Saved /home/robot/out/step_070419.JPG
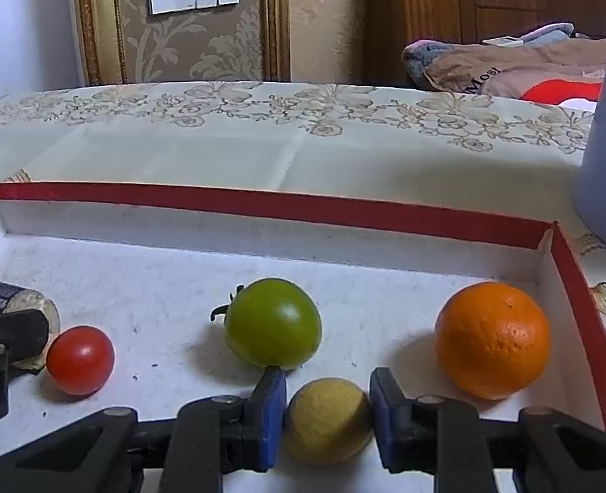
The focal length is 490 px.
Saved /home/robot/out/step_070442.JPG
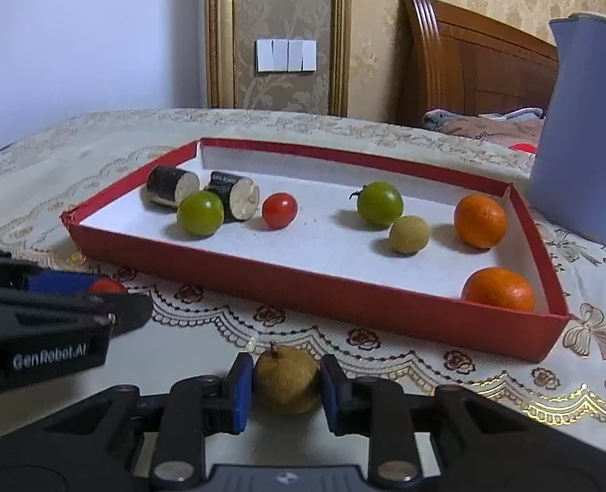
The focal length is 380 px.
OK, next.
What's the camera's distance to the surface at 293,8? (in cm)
89.9cm
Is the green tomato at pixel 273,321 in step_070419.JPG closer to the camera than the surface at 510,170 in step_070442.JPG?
yes
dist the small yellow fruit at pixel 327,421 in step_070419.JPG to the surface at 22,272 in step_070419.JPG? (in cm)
20.2cm
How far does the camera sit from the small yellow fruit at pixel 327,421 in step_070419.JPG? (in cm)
12.4cm
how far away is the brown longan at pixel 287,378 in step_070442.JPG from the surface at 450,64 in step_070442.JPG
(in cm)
130.4cm
